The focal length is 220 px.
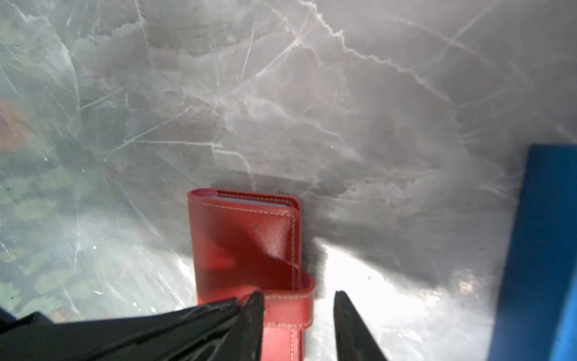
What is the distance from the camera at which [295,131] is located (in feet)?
0.38

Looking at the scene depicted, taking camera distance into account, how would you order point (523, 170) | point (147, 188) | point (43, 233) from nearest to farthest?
1. point (523, 170)
2. point (147, 188)
3. point (43, 233)

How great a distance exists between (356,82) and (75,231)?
0.31m

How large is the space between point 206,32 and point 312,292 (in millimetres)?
151

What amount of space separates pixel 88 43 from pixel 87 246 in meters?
0.18

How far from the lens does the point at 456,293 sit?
0.326 ft

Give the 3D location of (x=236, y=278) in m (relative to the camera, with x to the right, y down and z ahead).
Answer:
(-0.029, 0.053, 0.126)

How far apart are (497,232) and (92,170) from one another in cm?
29.3

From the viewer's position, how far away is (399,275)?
10.8 cm

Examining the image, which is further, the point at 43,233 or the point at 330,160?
the point at 43,233

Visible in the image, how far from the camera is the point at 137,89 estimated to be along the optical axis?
16.1 cm

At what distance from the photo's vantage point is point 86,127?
196 millimetres

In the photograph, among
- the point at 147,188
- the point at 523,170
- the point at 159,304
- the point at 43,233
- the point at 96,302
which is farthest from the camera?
the point at 43,233

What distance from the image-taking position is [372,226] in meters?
0.11

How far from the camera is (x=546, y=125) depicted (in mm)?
78

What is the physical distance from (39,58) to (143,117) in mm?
147

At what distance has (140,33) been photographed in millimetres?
151

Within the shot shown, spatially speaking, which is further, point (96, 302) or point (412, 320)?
point (96, 302)

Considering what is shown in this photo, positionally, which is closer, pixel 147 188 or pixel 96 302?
pixel 147 188

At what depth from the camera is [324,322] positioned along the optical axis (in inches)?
5.13

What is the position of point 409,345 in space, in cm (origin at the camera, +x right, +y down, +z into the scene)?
(6.3, 8.0, 11.2)

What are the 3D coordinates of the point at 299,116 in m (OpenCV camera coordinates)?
(0.006, -0.032, 0.115)

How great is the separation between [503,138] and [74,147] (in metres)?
0.32
